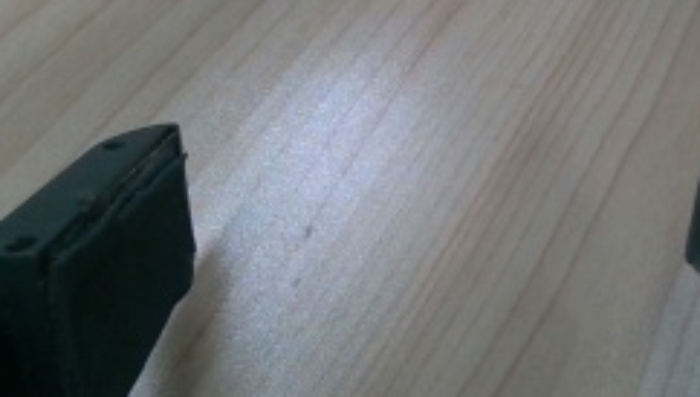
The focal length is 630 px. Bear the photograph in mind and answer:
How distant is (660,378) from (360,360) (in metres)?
0.055

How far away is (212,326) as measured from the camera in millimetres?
113

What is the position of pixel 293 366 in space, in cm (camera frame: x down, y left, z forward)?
(2.9, 0.9, 11.1)

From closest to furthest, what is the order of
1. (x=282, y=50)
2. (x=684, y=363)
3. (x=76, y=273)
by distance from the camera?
(x=76, y=273), (x=684, y=363), (x=282, y=50)

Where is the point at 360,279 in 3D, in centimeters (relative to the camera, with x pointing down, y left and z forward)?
(1.5, -0.2, 11.7)

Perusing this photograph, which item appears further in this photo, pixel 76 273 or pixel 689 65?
pixel 689 65

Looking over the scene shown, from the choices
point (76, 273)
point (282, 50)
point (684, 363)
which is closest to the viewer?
point (76, 273)

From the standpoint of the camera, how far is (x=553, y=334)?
0.374ft

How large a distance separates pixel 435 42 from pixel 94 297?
93 mm

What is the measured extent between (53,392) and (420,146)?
0.080 meters

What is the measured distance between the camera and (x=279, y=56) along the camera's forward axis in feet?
0.444

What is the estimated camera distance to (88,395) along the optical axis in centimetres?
7.3

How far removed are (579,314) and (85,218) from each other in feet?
0.283

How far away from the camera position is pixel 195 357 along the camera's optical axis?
4.35 inches

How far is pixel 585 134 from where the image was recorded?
131mm

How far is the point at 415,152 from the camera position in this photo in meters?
0.128

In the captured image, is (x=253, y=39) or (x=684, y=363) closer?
(x=684, y=363)

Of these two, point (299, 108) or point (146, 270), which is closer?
point (146, 270)

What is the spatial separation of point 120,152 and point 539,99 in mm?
88

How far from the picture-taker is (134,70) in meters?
0.132

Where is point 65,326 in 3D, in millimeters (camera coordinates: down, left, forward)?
(13, 30, 69)

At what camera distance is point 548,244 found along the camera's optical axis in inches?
4.76
